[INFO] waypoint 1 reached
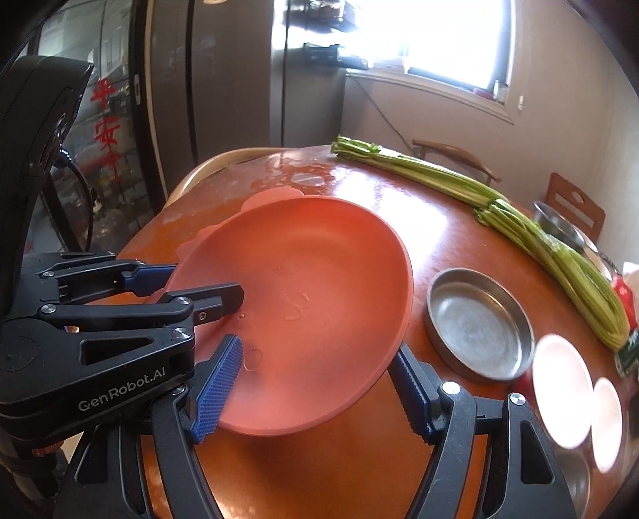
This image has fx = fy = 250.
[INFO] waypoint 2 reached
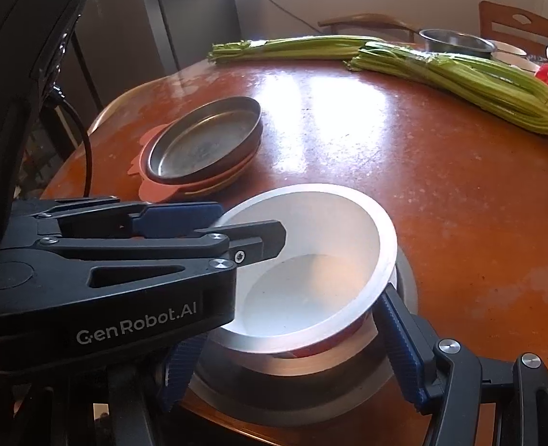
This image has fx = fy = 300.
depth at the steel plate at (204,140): 32.9 centimeters
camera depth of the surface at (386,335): 9.5 centimeters
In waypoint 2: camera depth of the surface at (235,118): 33.4 centimeters
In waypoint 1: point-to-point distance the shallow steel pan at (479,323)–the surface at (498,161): 122.3 centimeters
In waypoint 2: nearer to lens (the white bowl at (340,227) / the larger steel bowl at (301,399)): The larger steel bowl
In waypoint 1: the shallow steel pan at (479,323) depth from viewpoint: 21.3 centimeters
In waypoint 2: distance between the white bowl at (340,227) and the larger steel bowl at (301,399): 9.4 centimeters
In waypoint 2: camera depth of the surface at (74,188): 36.8 centimeters
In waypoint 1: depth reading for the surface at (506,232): 34.7 centimeters
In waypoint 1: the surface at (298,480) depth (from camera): 11.6 centimeters
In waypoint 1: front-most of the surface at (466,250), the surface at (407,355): The surface at (407,355)
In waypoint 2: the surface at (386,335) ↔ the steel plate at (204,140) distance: 29.6 centimeters
